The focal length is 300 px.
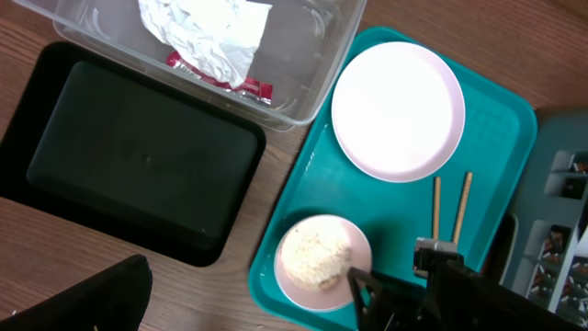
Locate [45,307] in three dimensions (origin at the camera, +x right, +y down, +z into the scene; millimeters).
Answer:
(-51, 29, 61)

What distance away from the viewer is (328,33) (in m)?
0.40

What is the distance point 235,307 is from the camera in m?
0.40

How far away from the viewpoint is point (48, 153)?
1.194ft

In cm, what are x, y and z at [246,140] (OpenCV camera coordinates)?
(-6.3, -3.5, 39.4)

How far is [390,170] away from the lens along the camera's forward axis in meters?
0.41

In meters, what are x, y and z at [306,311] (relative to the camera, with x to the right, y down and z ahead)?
(0.016, 0.199, 0.410)

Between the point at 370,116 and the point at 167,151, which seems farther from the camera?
the point at 370,116

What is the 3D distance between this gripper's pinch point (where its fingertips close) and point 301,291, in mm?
318

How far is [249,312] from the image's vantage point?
1.326 ft

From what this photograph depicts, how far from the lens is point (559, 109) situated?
0.41m

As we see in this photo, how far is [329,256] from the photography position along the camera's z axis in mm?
396

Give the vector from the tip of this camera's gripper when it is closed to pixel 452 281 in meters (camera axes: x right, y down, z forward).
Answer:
(0.047, 0.000, -0.009)

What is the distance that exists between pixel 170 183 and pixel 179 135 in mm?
62

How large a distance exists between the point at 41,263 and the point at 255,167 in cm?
29.3

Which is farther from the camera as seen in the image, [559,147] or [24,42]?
[559,147]

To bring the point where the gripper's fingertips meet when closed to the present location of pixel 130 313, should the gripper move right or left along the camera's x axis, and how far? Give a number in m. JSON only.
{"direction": "left", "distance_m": 0.046}

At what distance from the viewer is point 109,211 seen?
0.38m

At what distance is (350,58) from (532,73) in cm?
28.5

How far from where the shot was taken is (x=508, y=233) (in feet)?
1.38

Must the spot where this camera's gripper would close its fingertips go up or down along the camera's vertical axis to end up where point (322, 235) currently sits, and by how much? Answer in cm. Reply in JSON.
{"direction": "down", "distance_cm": 5.8}

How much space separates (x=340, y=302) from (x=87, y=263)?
329 millimetres

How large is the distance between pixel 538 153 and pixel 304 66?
1.148 ft

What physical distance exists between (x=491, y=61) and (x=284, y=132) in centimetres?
32.6
